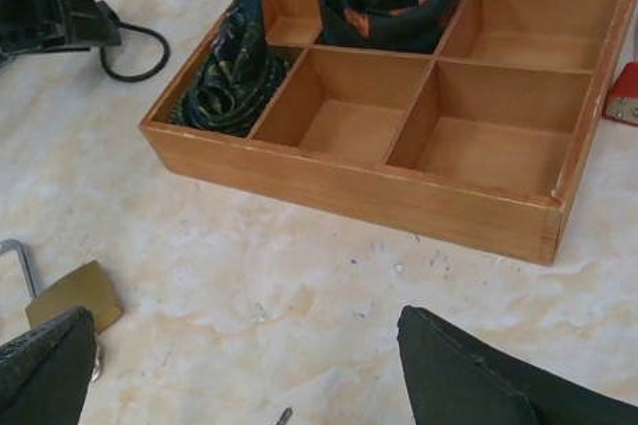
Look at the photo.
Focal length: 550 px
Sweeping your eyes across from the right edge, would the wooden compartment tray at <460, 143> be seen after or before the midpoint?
before
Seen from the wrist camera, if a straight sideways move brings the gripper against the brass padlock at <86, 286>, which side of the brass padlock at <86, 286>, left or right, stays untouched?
left
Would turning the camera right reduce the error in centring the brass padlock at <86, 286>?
no
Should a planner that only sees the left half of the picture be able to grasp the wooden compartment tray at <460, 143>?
no
